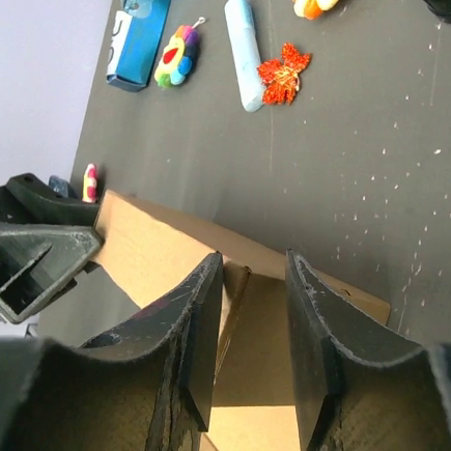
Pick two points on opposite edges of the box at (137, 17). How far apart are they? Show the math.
True size ~ 6.2 cm
Opposite edges: (116, 12), (164, 25)
Apparent size = sqrt((164 - 116)**2 + (25 - 12)**2) = 50 px
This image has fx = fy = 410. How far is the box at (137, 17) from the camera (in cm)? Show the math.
Depth = focal length * true size / apparent size = 410 * 6.2 / 50 = 50.8 cm
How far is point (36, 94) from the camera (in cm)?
74.2
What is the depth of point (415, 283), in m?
0.190
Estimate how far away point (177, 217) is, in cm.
25.9
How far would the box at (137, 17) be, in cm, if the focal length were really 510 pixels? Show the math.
Depth = focal length * true size / apparent size = 510 * 6.2 / 50 = 63.2 cm
